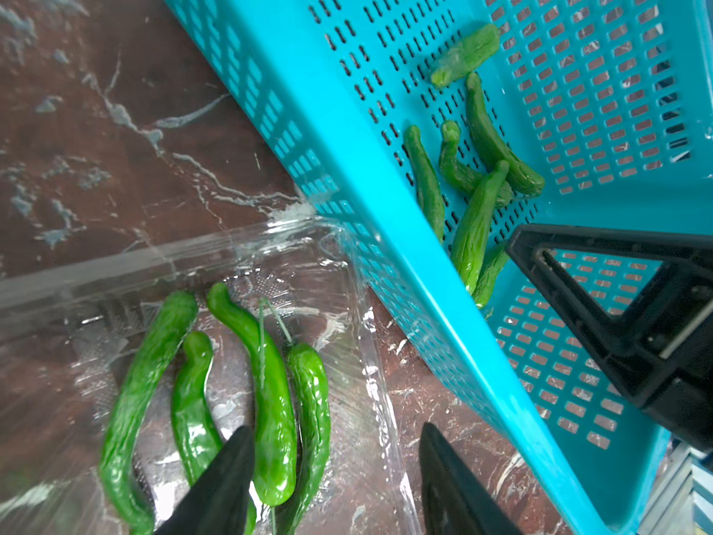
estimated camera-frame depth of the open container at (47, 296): 11 centimetres.
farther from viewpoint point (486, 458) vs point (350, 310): Point (486, 458).
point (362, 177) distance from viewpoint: 7 centimetres.
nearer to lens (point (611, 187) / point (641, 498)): Point (641, 498).
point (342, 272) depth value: 19 centimetres.
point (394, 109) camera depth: 20 centimetres.
